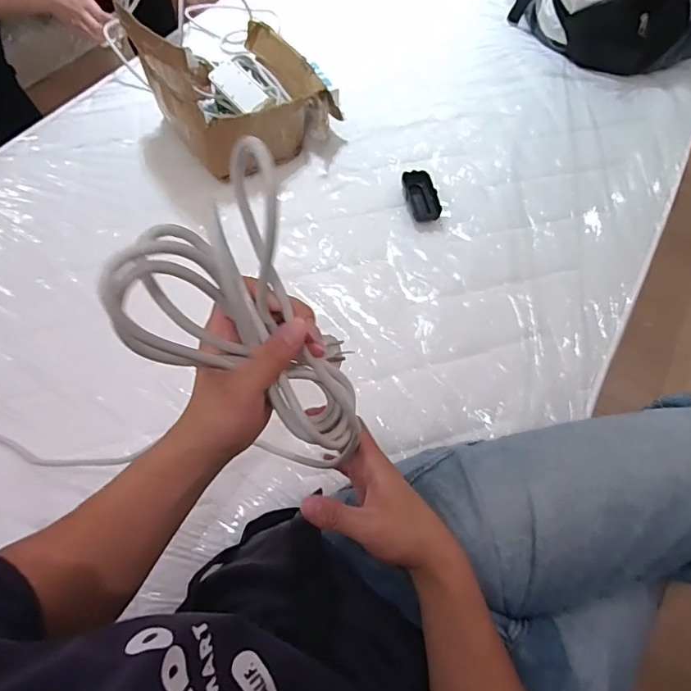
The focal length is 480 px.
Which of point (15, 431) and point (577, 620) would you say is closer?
point (577, 620)

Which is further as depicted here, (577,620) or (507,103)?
(507,103)

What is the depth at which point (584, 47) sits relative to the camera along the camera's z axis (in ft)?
3.56

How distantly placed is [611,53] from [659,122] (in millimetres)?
211

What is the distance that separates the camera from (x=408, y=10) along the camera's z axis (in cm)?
122.1

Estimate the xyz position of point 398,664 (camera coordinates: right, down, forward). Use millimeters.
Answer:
(44, 259, 387)

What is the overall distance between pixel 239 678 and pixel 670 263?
5.767ft

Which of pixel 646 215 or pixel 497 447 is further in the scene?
pixel 646 215

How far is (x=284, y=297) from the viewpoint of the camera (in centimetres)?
34.4

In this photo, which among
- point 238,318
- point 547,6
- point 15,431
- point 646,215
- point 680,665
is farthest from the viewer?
point 547,6

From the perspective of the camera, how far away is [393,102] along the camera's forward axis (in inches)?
39.21

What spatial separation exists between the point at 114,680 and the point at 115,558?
0.421 ft

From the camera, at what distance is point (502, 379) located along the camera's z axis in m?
0.68

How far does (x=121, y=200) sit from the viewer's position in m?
0.86

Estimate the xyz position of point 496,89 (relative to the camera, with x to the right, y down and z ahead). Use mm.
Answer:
(334, -565, 1045)

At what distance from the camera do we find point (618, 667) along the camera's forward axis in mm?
434

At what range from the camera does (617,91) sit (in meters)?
1.02

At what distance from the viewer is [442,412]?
0.66 m

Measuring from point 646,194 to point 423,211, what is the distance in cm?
41.9

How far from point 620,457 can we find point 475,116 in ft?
2.57

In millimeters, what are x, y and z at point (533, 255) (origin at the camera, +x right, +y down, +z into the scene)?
(322, -155, 811)

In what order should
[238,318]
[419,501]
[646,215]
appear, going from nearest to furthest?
[238,318]
[419,501]
[646,215]

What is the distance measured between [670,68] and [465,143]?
0.63 meters
